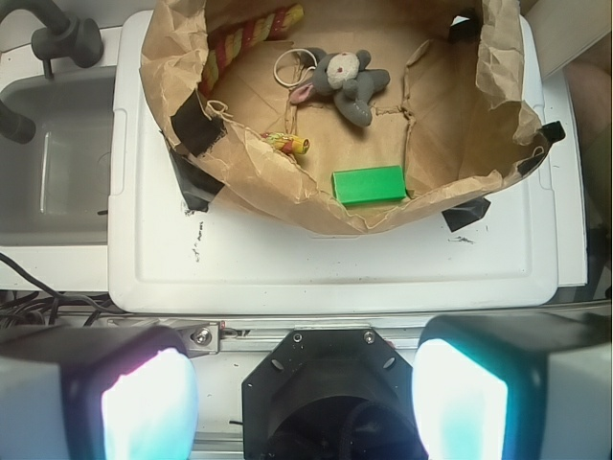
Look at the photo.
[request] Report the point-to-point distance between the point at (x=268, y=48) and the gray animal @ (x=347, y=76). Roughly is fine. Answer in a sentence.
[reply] The real-world distance between the point at (x=268, y=48) and the gray animal @ (x=347, y=76) is approximately 9 centimetres.
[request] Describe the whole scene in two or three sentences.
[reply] An open brown paper bag, held with black tape, sits on a white surface next to a gray sink. Inside are a gray plush animal on a key ring, a bright green block and red and yellow striped items. Two gripper fingers with glowing light on them reach in from the bottom of the view.
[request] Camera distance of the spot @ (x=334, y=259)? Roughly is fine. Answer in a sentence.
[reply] The distance between the camera and the spot @ (x=334, y=259) comes out to 28 centimetres.
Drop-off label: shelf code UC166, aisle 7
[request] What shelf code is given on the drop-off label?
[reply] UC166
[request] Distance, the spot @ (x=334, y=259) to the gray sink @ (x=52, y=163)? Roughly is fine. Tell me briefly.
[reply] The spot @ (x=334, y=259) and the gray sink @ (x=52, y=163) are 33 centimetres apart.
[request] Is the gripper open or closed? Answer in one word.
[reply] Open
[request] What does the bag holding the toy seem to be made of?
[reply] Brown paper
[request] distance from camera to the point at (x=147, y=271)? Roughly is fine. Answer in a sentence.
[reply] The camera sees the point at (x=147, y=271) at a depth of 28 centimetres.
